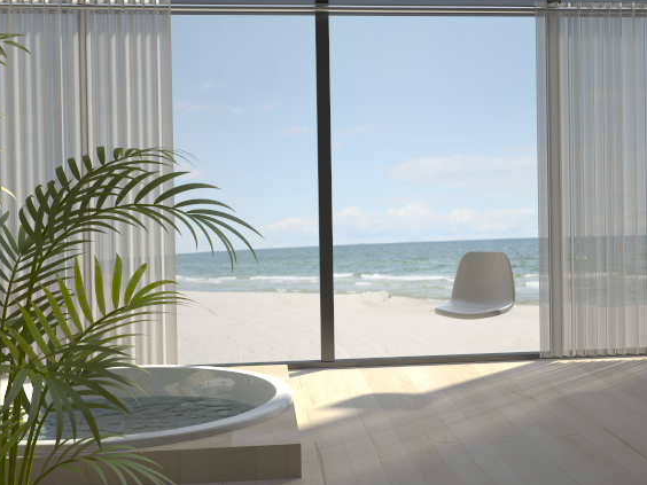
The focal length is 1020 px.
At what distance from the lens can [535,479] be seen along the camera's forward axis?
142 inches

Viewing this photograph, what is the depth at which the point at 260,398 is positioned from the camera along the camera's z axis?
4.80 metres

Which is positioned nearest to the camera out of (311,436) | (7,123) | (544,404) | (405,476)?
(405,476)

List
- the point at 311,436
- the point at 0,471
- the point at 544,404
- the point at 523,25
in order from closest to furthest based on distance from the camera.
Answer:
the point at 0,471, the point at 311,436, the point at 544,404, the point at 523,25

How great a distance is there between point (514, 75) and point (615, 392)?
11.5 meters

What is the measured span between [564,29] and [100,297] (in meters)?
4.37

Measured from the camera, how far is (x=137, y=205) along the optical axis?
7.17ft

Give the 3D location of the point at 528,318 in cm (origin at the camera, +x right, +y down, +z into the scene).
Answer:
(326, 121, 1607)

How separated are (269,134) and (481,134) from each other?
337 centimetres

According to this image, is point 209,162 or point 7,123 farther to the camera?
point 209,162

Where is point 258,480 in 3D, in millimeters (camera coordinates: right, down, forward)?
(-230, 855, 3710)

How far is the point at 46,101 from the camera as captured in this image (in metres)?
5.60

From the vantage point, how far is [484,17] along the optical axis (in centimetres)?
1587

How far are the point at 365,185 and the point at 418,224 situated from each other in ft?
3.44

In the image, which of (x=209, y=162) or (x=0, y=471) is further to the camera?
(x=209, y=162)

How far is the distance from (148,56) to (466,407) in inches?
102

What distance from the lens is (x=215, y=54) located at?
52.0ft

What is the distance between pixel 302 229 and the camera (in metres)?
16.2

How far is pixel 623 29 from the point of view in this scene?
585cm

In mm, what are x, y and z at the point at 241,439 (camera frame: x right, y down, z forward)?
(-299, 726, 3807)

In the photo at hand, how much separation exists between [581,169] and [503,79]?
34.1ft

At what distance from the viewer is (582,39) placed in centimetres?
584

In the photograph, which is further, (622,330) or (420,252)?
(420,252)
